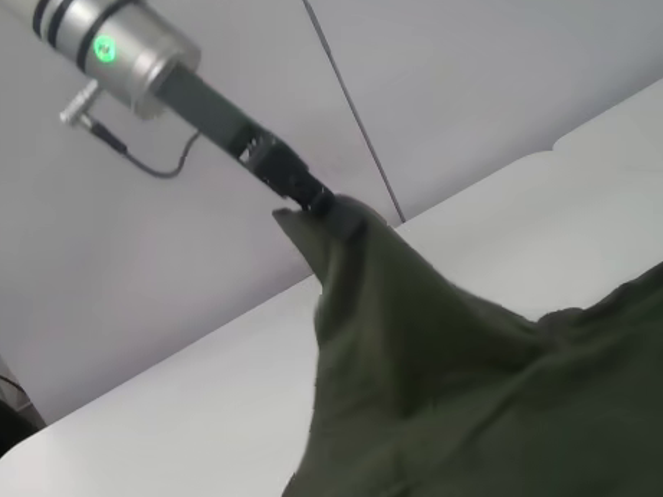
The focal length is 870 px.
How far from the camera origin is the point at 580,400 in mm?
482

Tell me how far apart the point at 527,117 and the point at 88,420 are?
52.3cm

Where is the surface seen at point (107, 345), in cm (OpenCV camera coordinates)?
(-21.4, 9.3, 84.2)

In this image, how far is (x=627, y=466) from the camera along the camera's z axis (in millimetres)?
426

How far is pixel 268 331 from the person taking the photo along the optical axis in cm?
78.0

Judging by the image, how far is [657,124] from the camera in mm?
808

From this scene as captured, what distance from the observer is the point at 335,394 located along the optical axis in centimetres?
58.3

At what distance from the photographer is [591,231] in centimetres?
67.3

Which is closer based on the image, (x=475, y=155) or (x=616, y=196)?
(x=616, y=196)

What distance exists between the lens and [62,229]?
2.626ft

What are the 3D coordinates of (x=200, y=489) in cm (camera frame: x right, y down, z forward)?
(-8.8, 16.2, 59.3)

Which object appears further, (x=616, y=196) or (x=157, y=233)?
(x=157, y=233)

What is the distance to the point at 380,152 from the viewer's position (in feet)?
2.853

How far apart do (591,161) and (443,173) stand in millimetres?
158

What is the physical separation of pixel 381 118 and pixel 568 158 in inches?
7.27

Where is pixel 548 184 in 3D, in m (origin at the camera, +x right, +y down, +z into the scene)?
(0.198, -0.059, 0.792)

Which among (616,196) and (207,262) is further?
(207,262)

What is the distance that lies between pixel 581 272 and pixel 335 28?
1.146 ft

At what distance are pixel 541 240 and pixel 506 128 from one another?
23.5cm

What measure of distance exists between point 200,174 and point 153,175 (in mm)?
44

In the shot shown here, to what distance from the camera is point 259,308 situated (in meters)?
0.839
